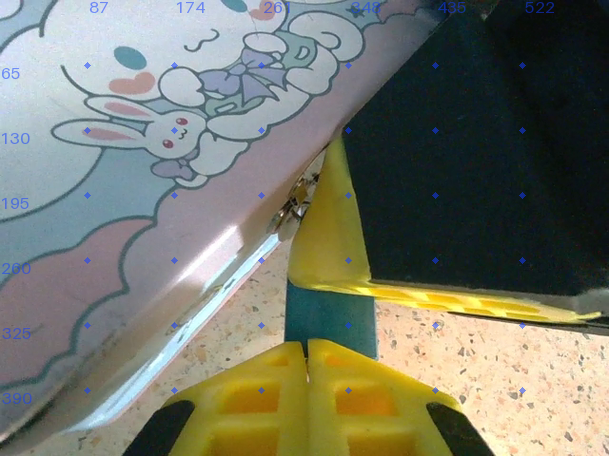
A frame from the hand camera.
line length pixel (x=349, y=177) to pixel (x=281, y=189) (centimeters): 1.5
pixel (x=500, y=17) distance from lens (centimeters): 6.6
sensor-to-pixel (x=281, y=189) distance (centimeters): 7.8
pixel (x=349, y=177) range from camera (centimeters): 8.0
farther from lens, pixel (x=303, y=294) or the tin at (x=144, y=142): pixel (x=303, y=294)
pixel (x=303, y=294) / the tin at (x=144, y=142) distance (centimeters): 5.2
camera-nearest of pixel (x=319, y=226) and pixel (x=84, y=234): pixel (x=84, y=234)
